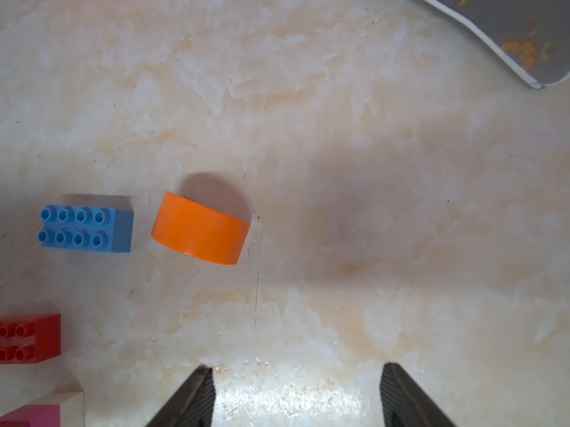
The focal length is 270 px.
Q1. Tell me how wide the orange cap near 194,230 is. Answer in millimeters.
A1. 32 mm

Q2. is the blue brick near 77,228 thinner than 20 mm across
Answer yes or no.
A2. No

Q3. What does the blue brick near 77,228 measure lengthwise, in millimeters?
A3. 70 mm

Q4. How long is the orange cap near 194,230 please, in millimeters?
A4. 61 mm

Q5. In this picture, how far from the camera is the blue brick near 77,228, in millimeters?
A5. 209 mm

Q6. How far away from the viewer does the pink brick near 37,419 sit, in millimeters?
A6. 185 mm

